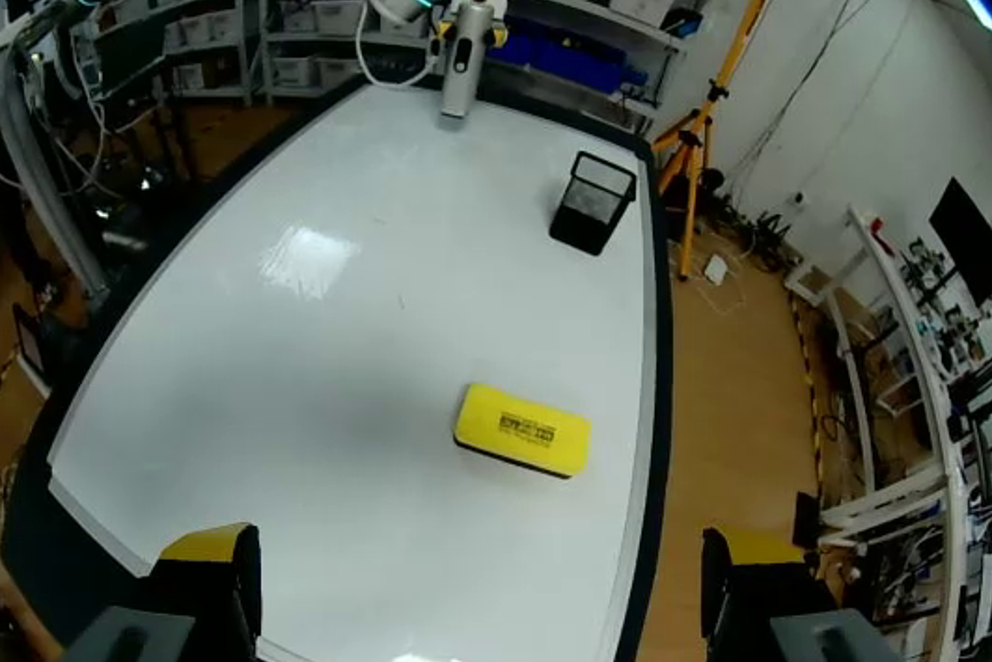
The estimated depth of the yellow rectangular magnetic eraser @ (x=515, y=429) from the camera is 0.309 m.
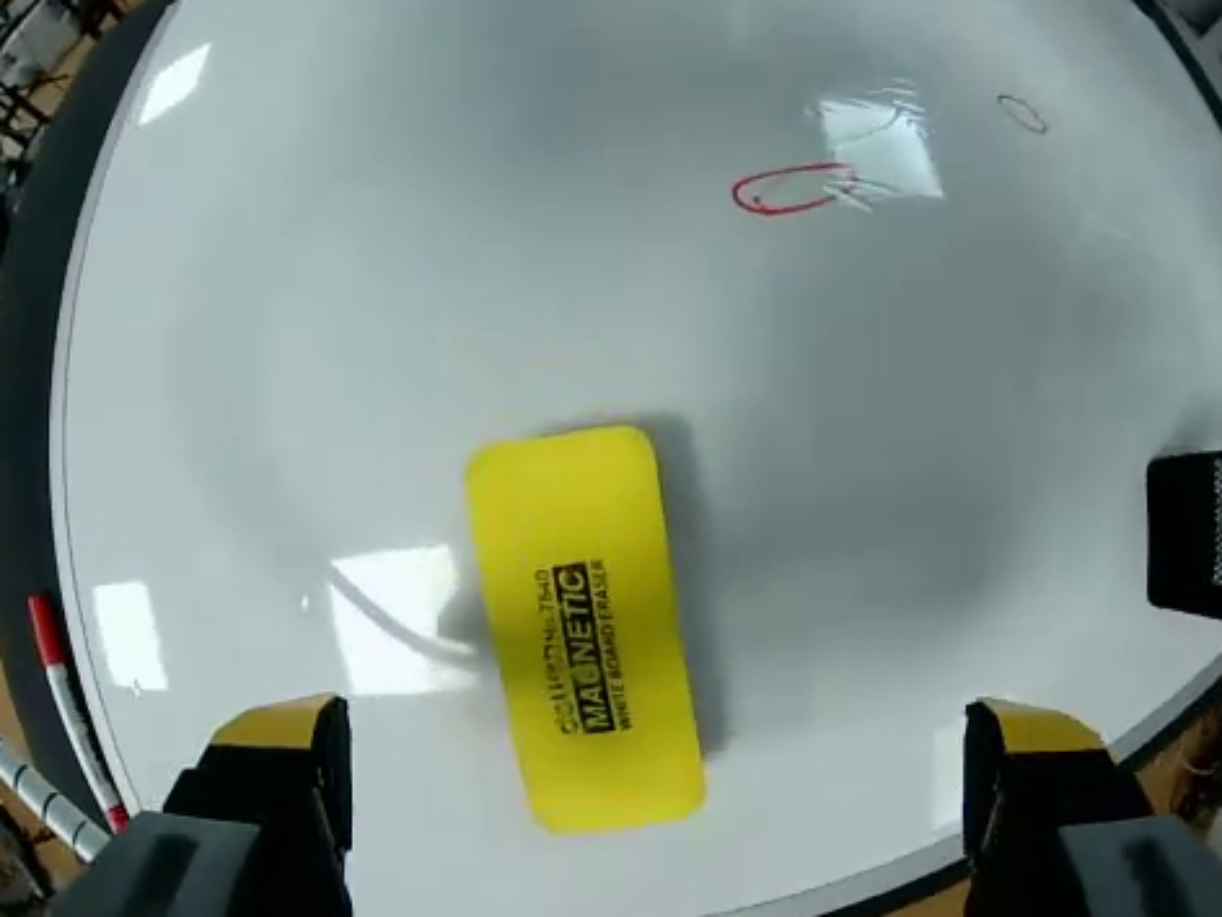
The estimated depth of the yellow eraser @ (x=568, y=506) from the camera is 0.133 m.
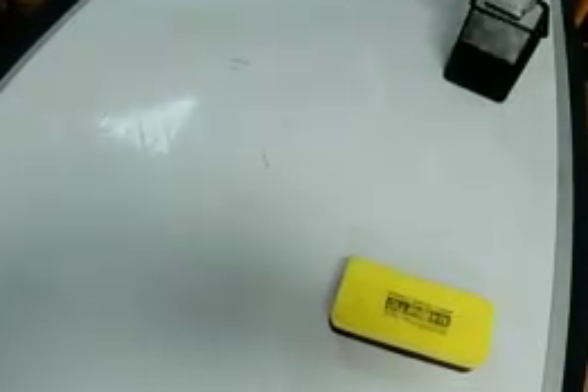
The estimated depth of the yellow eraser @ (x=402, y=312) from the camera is 0.309 m.
